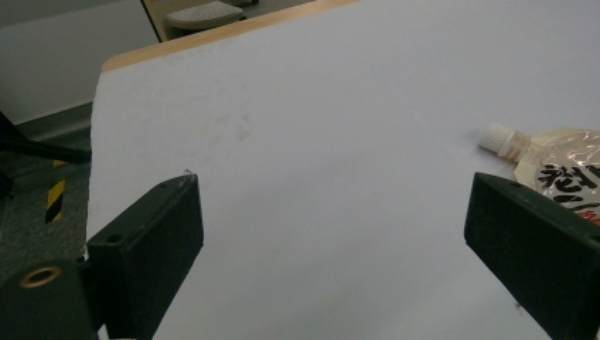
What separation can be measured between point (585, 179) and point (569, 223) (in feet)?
0.53

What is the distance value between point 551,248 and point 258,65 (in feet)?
0.99

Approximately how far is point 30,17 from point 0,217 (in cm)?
70.0

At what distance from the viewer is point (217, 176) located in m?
0.22

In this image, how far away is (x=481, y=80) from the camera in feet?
0.89

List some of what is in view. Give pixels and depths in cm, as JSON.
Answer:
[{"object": "spouted pouch", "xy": [549, 160], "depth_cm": 19.4}]

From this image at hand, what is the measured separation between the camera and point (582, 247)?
0.06 meters

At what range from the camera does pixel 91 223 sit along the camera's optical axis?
0.20m

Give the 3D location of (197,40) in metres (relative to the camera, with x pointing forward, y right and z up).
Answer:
(0.408, -0.137, 0.173)

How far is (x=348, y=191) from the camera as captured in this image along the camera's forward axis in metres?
0.20

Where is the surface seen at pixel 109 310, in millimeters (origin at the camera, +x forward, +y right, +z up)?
(62, -39, -29)

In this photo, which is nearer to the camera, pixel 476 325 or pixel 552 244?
pixel 552 244

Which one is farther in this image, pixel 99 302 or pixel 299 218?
pixel 299 218

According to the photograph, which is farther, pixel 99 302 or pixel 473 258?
pixel 473 258

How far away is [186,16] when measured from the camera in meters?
1.68

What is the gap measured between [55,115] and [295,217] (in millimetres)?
1484

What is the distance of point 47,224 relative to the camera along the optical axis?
1041mm

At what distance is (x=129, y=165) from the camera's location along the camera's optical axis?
0.24 metres
